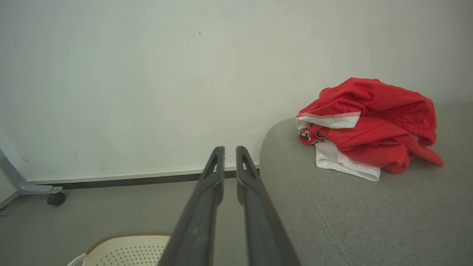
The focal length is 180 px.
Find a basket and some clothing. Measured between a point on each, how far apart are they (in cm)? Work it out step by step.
Basket: at (130, 248), depth ≈ 47.2 cm
Clothing: at (373, 116), depth ≈ 29.3 cm
Offset across the image ≈ 61.4 cm
Depth offset = 47.2 - 29.3 = 17.9 cm
Distance = √(offset across the image² + depth offset²) = √(61.4² + 17.9²) = 64.0 cm
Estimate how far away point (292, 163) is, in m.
0.382
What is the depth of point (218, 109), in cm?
66.3
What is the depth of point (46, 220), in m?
0.666
